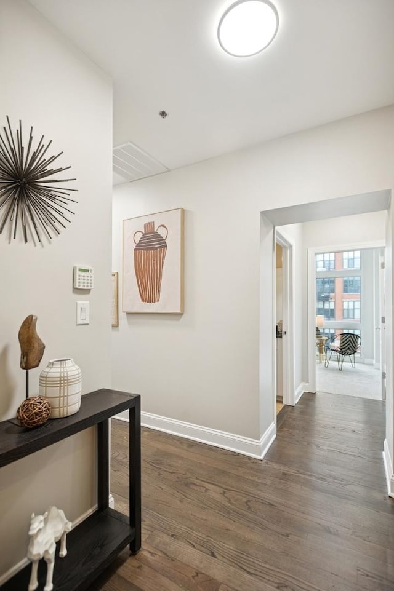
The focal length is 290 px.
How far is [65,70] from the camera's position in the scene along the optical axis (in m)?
1.50

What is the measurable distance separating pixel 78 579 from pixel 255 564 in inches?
32.6

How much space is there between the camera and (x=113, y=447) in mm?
2539

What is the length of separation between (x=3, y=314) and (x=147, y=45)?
62.4 inches

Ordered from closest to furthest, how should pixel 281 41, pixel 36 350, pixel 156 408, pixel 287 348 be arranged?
pixel 36 350 → pixel 281 41 → pixel 156 408 → pixel 287 348

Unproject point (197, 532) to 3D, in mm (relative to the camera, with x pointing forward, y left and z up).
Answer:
(1609, -5, -1330)

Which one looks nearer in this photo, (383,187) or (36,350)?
(36,350)

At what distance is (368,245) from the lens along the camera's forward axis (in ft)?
13.0

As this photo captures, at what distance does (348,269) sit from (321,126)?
19.5 ft

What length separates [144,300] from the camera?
3.00 meters

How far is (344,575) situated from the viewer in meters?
1.36

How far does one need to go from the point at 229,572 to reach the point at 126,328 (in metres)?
2.23

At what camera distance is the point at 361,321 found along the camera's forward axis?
717 cm

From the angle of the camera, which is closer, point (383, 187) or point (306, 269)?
point (383, 187)

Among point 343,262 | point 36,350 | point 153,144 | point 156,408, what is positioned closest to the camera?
point 36,350

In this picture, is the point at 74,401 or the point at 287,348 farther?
the point at 287,348

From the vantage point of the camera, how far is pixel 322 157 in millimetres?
2205

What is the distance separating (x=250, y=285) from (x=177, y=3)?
1.81 meters

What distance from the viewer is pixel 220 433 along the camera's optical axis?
2590mm

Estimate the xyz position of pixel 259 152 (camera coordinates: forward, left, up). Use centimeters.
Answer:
(247, -54, 124)

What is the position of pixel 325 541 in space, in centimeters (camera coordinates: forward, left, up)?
(156, -70, -134)

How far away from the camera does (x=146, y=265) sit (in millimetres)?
2998

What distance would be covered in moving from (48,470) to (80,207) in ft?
4.41
